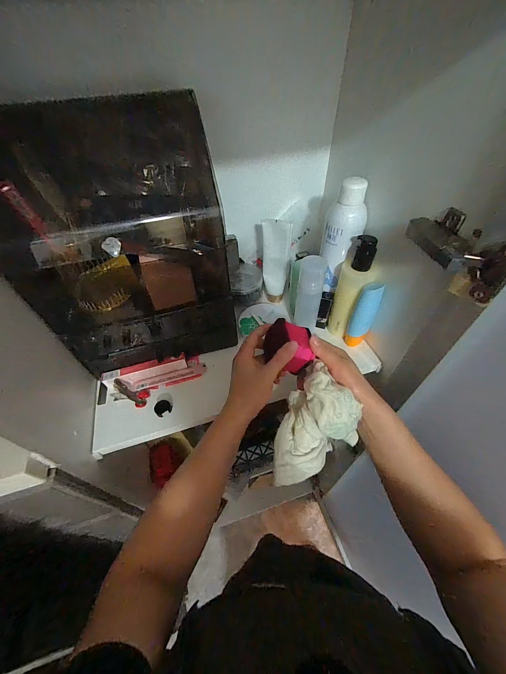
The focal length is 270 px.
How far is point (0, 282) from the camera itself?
0.28 m

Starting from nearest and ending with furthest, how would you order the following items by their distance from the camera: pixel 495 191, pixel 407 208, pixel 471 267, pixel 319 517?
pixel 495 191
pixel 471 267
pixel 407 208
pixel 319 517

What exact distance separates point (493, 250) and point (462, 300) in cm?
5.5

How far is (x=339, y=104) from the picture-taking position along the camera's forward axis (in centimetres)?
39.2

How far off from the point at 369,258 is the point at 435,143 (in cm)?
13.5

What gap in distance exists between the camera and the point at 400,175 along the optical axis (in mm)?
333

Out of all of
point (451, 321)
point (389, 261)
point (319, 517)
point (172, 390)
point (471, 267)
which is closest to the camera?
point (471, 267)

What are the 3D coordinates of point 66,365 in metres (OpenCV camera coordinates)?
(-0.250, 0.038, 0.361)

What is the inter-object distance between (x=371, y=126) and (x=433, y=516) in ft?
1.60

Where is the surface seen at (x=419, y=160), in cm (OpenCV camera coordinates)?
(19.1, -20.3, 30.8)

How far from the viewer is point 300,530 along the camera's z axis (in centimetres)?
108.4

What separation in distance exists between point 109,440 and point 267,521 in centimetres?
97.5

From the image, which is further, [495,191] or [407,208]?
[407,208]

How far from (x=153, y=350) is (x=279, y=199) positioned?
1.125 feet

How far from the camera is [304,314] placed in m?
0.46

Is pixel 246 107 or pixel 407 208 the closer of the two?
pixel 407 208

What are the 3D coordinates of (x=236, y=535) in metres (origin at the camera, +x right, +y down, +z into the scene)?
(-0.065, 0.788, 1.066)

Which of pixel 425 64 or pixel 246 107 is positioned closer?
pixel 425 64

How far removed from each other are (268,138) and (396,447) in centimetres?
48.4

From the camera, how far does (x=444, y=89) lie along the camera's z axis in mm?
270

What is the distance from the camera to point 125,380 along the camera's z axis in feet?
1.37

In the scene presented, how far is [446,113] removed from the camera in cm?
27.2

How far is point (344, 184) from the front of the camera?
0.36 m
